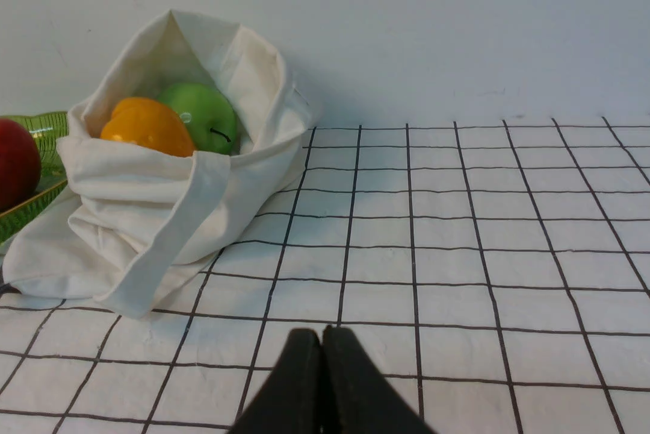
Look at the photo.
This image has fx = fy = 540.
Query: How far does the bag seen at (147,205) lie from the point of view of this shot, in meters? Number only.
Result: 0.377
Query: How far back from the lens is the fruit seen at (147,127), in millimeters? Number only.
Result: 395
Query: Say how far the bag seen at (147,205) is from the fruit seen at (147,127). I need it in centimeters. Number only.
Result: 6.0
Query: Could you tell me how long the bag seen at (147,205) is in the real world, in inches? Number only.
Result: 9.8
